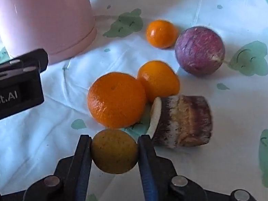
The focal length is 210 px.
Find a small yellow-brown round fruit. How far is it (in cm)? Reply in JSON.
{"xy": [114, 151], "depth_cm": 10.6}
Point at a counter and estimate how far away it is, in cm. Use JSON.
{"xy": [230, 125], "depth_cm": 15.5}
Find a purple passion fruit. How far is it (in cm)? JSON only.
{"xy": [200, 51], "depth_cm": 17.9}
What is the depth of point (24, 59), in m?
0.138
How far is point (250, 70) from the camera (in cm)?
19.9
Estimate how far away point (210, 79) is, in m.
0.199
